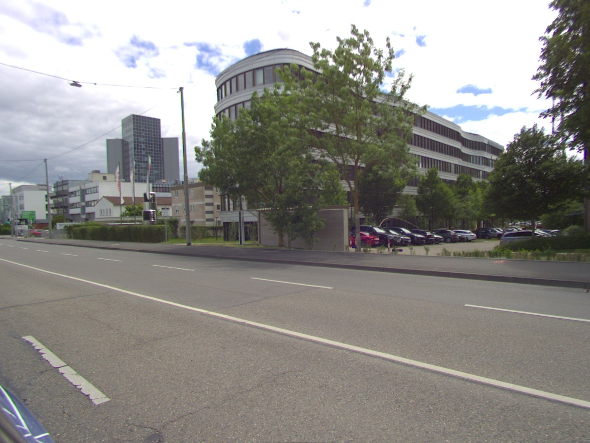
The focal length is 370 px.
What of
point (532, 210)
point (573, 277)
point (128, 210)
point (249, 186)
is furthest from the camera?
point (128, 210)

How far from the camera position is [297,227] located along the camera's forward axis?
63.6ft

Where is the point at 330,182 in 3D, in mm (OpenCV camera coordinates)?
(1777, -1874, 18442)

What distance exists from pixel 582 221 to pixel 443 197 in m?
15.2

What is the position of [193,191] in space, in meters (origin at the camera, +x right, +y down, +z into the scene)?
(-18.13, -5.27, 65.97)

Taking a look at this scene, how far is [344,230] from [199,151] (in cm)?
1024

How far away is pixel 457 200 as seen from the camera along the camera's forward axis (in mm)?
53920

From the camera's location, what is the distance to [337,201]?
33.5 meters

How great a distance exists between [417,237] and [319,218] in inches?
636

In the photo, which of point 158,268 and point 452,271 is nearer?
point 452,271

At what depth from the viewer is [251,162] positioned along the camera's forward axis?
64.7ft

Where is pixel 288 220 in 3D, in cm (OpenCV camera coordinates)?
(-34, -7, 1948)

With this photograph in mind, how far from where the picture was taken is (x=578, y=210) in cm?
3655

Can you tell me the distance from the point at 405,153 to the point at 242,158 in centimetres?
826

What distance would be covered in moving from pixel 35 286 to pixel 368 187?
1291 inches

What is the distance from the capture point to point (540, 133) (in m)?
24.3

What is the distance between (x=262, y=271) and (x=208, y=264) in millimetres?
4023

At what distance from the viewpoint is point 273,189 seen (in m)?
21.1

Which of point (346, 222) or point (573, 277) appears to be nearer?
point (573, 277)

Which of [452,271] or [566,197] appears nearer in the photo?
[452,271]

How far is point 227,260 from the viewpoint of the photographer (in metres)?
16.7

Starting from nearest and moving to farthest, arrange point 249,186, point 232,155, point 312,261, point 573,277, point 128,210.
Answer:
point 573,277
point 312,261
point 249,186
point 232,155
point 128,210

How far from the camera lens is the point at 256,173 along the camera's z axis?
18392 mm
